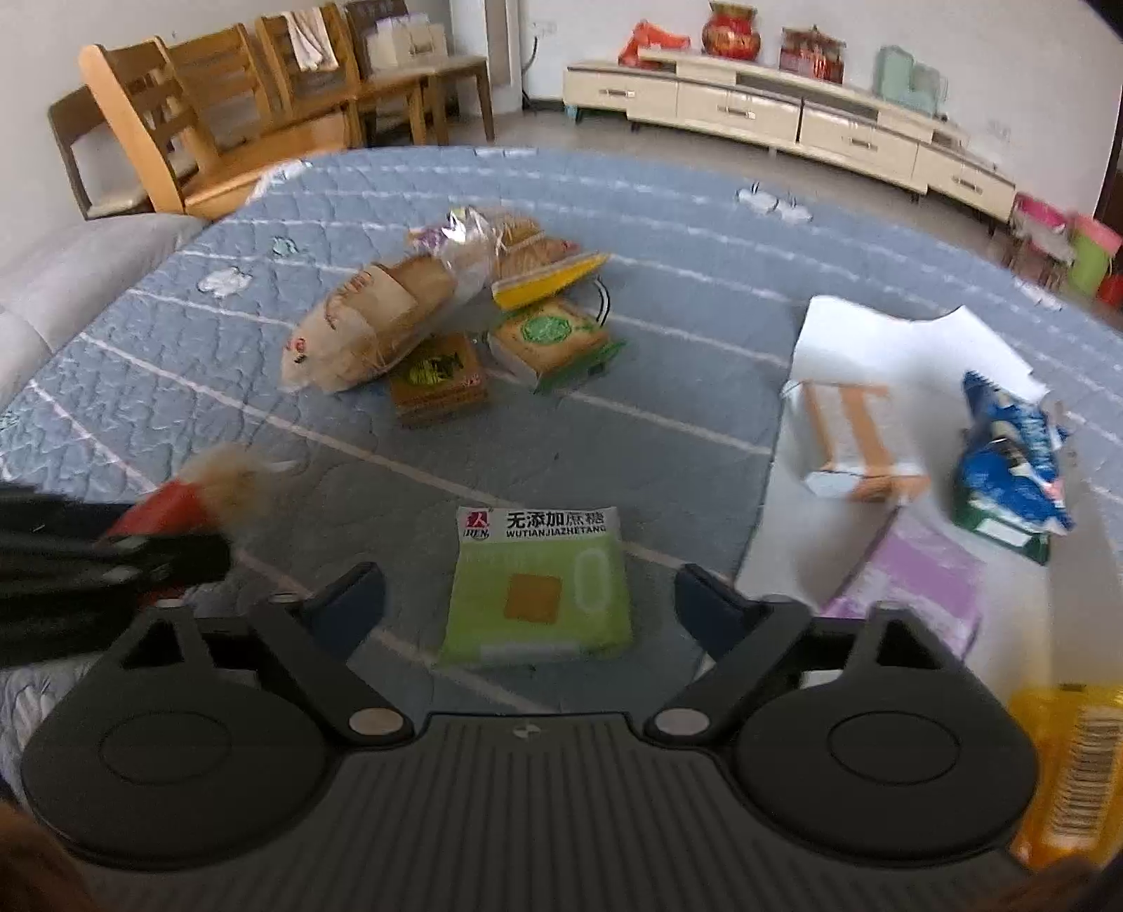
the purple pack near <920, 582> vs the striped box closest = purple pack
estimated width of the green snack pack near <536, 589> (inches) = 2.0
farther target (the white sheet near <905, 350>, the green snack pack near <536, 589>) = white sheet
